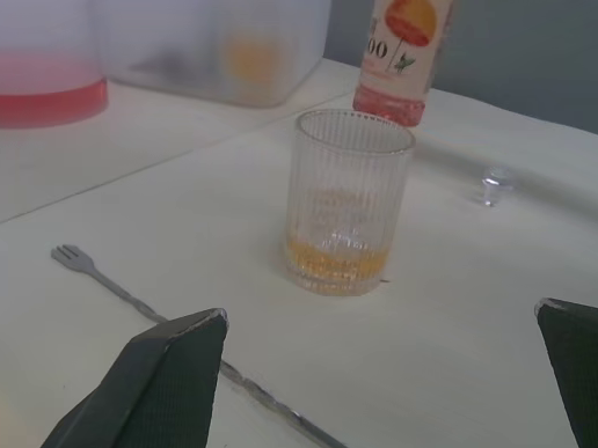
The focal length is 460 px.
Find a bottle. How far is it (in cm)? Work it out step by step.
Position in the image: (407, 28)
Edge pixels: (366, 49), (435, 64)
Apparent span = sqrt((435 - 366)**2 + (64 - 49)**2) = 71 px
Actual span ~ 7.1 cm
Depth = focal length * actual span / apparent span = 460 * 7.1 / 71 = 46.0 cm
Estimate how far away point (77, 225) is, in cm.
30.4
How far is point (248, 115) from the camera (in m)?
0.518
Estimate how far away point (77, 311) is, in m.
0.240
